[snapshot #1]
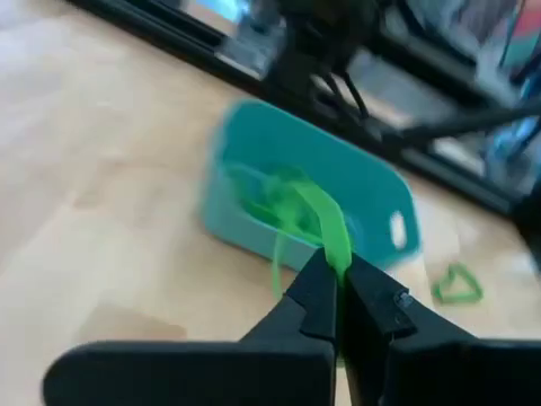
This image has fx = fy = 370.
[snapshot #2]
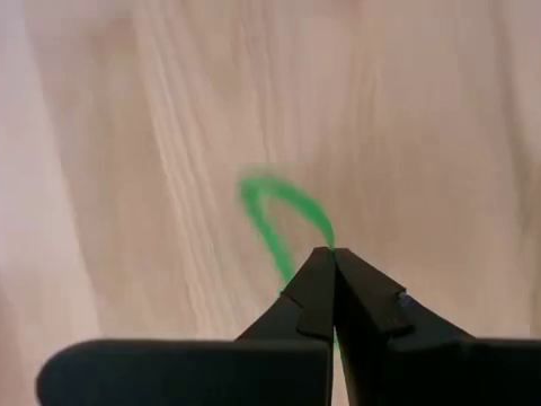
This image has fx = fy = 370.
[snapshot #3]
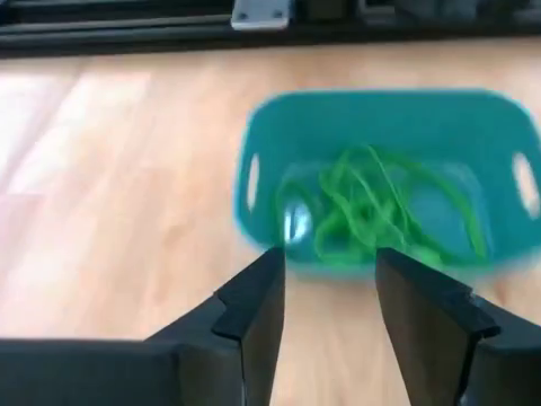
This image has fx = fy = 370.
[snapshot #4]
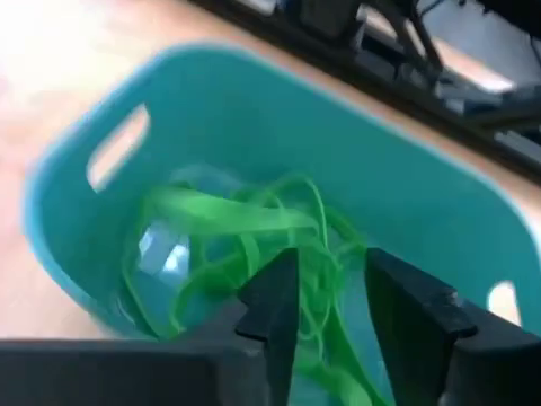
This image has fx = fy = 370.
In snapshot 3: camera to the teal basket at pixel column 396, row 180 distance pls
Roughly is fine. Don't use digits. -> Twenty-four centimetres
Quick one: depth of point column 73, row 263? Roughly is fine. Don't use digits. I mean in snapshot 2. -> Seventeen centimetres
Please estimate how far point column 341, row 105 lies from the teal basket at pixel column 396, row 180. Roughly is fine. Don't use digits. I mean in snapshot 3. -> Six centimetres
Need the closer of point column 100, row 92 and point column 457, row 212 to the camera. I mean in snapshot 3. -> Point column 457, row 212
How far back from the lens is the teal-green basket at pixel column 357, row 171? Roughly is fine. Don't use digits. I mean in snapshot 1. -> Thirty centimetres
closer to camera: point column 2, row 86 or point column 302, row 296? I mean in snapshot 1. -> Point column 302, row 296
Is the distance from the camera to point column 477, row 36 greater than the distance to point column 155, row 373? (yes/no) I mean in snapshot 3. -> Yes
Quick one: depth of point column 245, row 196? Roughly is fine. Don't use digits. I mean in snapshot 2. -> Fifteen centimetres
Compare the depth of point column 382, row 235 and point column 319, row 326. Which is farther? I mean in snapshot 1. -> Point column 382, row 235
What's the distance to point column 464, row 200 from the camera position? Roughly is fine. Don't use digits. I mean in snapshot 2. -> Fourteen centimetres
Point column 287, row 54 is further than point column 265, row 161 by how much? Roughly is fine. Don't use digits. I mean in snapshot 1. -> Eight centimetres
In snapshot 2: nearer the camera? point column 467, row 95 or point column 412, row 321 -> Point column 412, row 321
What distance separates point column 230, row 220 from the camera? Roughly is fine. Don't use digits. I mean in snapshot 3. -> Twenty-five centimetres
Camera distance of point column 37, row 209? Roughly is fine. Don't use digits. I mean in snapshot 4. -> Eight centimetres
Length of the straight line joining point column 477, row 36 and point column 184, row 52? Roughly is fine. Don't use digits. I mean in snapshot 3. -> Twenty-six centimetres
